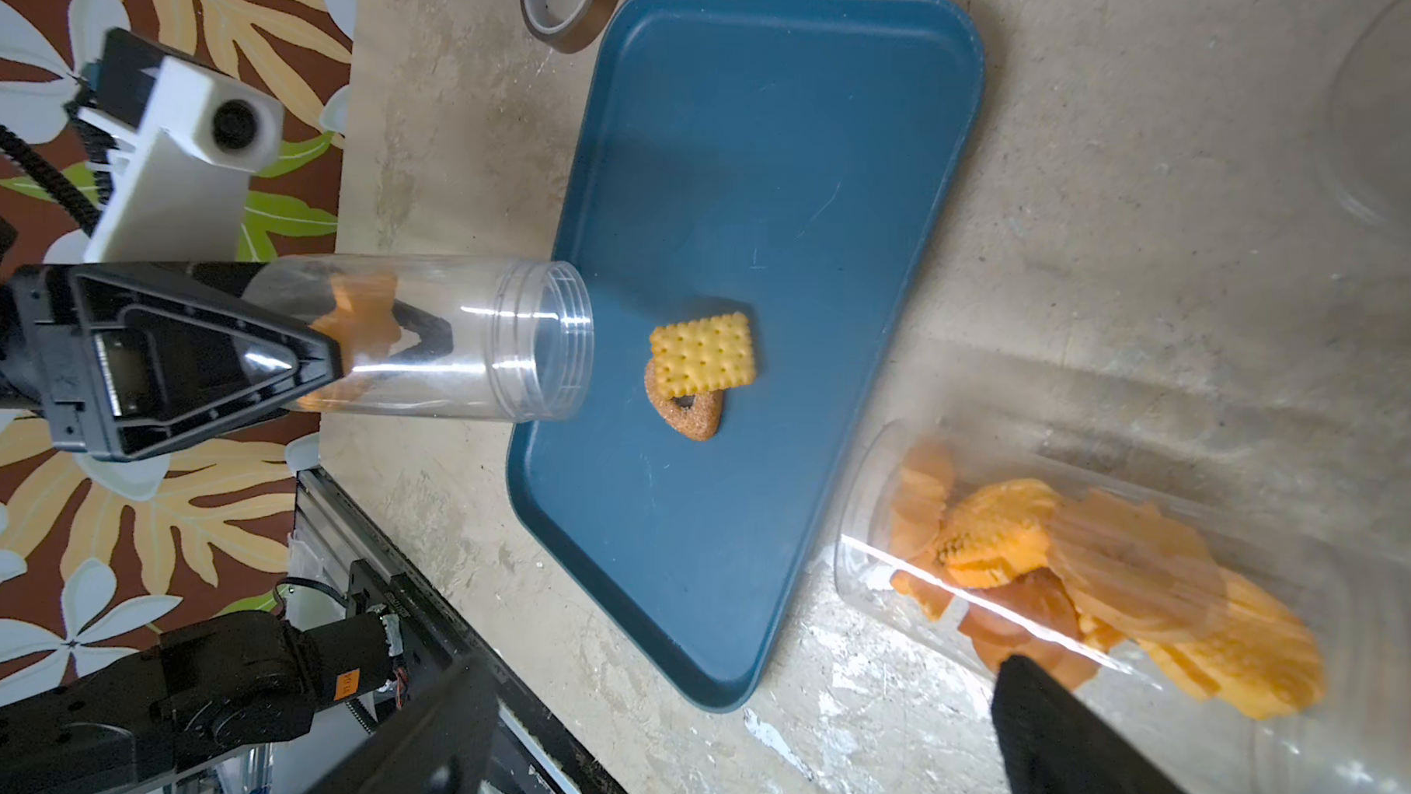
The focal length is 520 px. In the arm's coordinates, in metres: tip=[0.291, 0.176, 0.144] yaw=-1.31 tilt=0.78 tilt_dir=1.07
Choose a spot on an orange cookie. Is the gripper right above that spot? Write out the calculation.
Orange cookie: pixel (1134, 564)
Where the gripper would land: (904, 570)
Offset right in the picture: about 0.059 m
Offset up in the picture: about 0.010 m
Picture right, in the arm's axes = (cos(yaw), sin(yaw)) = (cos(-1.31), sin(-1.31)) = (0.258, -0.966)
Picture up, in the arm's axes = (-sin(yaw), cos(yaw)) = (0.966, 0.258)
Move = offset right * picture right + offset up * picture up = 0.059 * (0.258, -0.966) + 0.010 * (0.966, 0.258) = (0.025, -0.054) m
Target = tip + move = (0.291, 0.176) + (0.025, -0.054) = (0.316, 0.122) m
Distance to move = sqrt(0.025^2 + (-0.054)^2) = 0.060 m
Lined up (within 0.02 m)? 0.060 >= 0.02, so no
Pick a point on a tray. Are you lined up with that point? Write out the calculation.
Tray: pixel (782, 113)
Where the gripper would land: (904, 570)
Offset right in the picture: about -0.068 m
Offset up in the picture: about 0.175 m
Picture right, in the arm's axes = (cos(yaw), sin(yaw)) = (cos(-1.31), sin(-1.31)) = (0.258, -0.966)
Picture up, in the arm's axes = (-sin(yaw), cos(yaw)) = (0.966, 0.258)
Move = offset right * picture right + offset up * picture up = -0.068 * (0.258, -0.966) + 0.175 * (0.966, 0.258) = (0.152, 0.111) m
Target = tip + move = (0.291, 0.176) + (0.152, 0.111) = (0.443, 0.287) m
Distance to move = sqrt(0.152^2 + 0.111^2) = 0.188 m
Lined up (within 0.02 m)? 0.188 >= 0.02, so no
